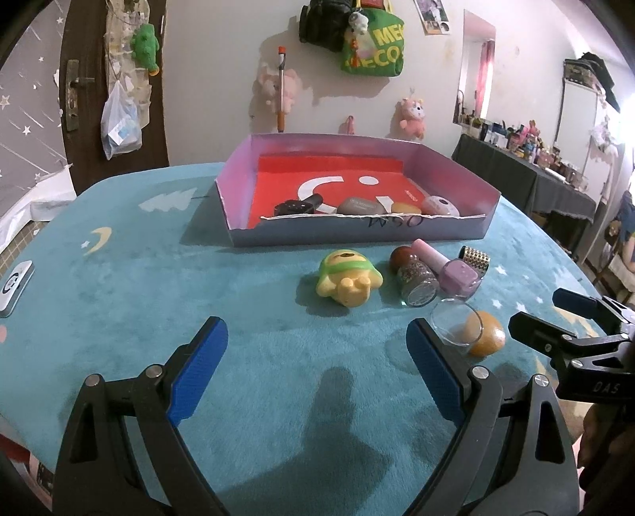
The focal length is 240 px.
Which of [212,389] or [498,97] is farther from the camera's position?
[498,97]

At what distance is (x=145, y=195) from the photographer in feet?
1.067

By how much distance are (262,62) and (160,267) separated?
1.276 metres

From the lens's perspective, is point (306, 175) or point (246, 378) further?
point (306, 175)

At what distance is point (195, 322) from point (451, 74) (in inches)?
67.56

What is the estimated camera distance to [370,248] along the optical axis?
0.786 ft

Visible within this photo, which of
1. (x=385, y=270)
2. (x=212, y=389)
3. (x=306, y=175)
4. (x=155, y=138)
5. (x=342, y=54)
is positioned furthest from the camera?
(x=155, y=138)

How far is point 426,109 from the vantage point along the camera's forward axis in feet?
3.907

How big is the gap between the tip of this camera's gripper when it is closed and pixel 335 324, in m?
0.042

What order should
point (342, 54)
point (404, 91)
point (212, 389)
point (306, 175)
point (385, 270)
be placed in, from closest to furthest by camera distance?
point (212, 389)
point (385, 270)
point (306, 175)
point (342, 54)
point (404, 91)

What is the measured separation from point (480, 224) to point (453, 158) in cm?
149.0

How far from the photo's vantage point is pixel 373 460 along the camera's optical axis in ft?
0.301

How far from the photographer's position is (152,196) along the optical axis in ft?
1.057

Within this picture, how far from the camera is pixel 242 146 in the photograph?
0.983 ft

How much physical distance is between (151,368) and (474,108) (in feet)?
6.128

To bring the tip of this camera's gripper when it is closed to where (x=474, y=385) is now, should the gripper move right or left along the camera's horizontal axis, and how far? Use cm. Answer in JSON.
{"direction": "right", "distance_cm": 5.3}

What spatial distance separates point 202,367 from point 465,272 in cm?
20.8

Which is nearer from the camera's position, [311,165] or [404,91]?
[311,165]

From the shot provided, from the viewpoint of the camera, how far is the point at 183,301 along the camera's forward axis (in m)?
0.171

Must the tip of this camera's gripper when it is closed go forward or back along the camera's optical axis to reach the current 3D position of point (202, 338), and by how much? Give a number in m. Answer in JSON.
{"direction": "back", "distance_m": 0.042}

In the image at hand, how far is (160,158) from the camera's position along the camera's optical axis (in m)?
1.113

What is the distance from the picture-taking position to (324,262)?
0.586ft

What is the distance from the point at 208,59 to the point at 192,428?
1.472m

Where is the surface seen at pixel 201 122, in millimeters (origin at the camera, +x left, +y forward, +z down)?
(639, 1128, -732)

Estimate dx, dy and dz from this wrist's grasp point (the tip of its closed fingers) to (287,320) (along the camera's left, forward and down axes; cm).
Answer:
(1.9, 3.6, 1.2)

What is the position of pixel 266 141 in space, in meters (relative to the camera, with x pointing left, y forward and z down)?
(0.081, 0.368, -0.183)

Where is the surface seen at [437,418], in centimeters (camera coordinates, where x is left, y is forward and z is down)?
(-7.3, 10.9, 9.9)
